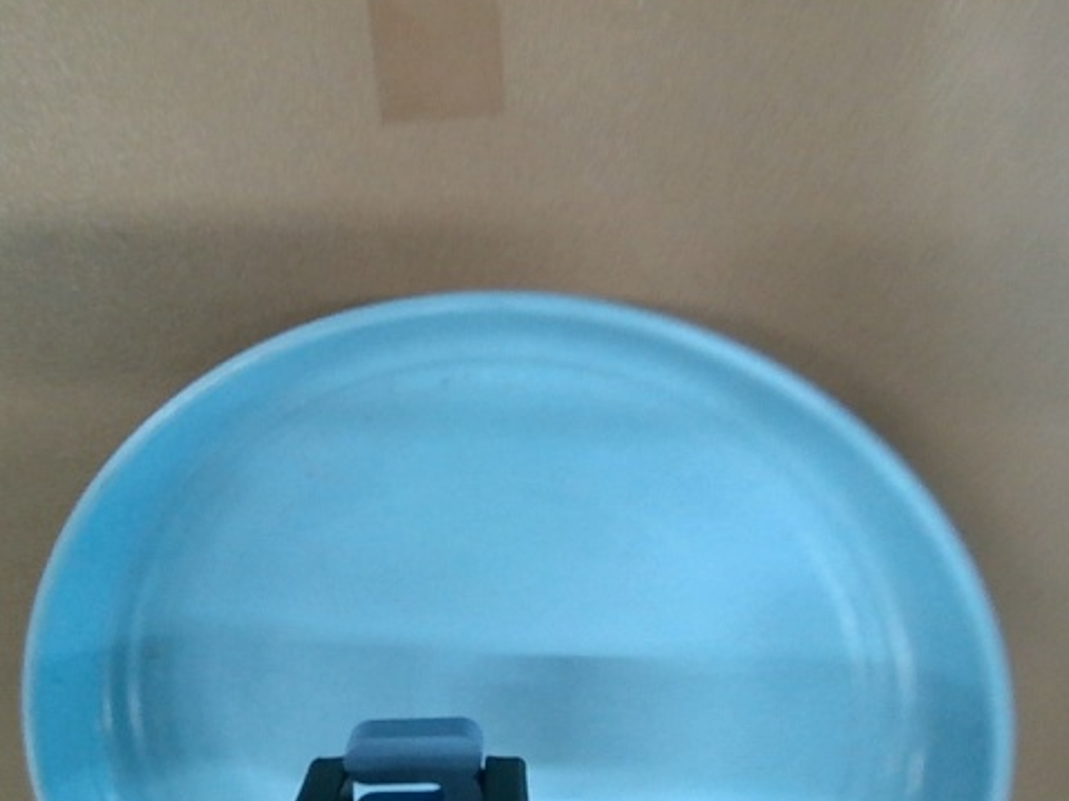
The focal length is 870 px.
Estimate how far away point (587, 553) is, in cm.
18.1
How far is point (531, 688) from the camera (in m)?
0.191
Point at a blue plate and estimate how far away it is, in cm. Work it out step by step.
Location: (562, 520)
Endpoints: (51, 565), (1004, 675)
Size in pixels = √((1004 - 51)² + (675 - 565)²) = 959 px
Actual size ≈ 18.2 cm
Depth = focal length · actual size / size in pixels = 870 · 18.2 / 959 = 16.5 cm
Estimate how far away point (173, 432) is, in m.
0.163
